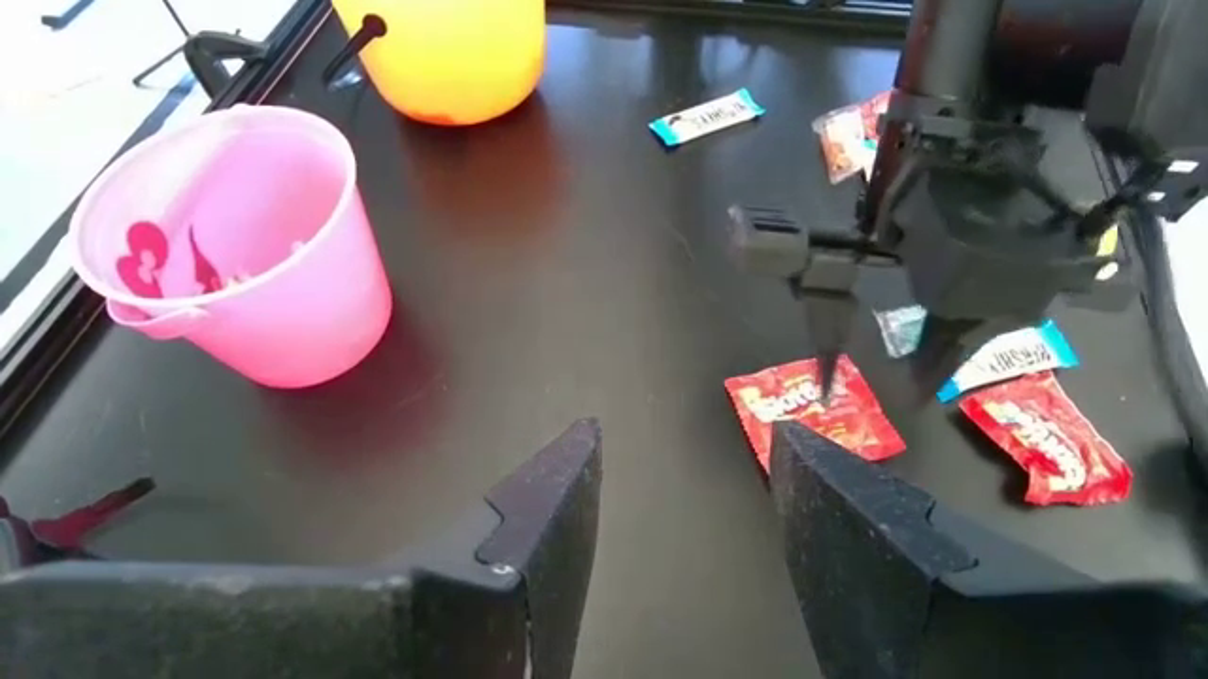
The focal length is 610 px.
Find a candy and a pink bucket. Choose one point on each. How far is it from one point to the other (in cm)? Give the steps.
Candy: pixel (1025, 414), depth ≈ 35.6 cm
Pink bucket: pixel (223, 248), depth ≈ 40.2 cm
Offset across the image ≈ 51.1 cm
Depth offset = 40.2 - 35.6 = 4.6 cm
Straight-line distance = √(offset across the image² + depth offset²) = √(51.1² + 4.6²) = 51.3 cm
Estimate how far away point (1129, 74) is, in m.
0.176
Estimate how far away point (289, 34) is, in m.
0.577
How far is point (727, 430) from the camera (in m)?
0.370
